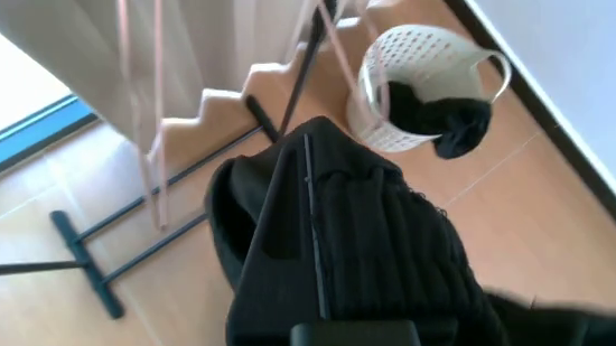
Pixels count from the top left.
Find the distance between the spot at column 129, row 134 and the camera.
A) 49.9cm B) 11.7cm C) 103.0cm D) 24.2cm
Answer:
C
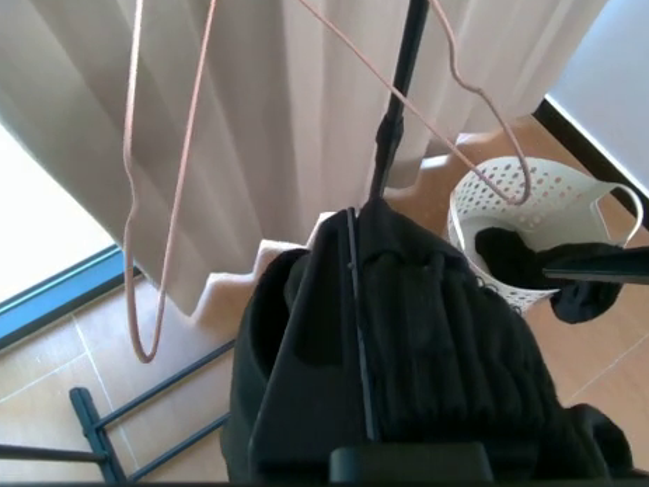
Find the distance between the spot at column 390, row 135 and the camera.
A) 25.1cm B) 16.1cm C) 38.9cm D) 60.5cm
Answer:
D
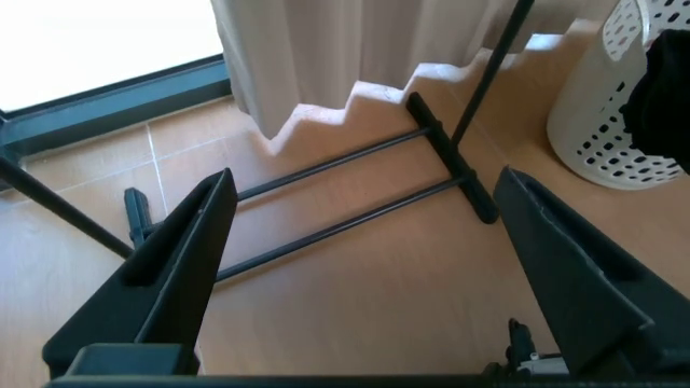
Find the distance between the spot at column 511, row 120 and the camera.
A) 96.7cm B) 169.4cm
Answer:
A
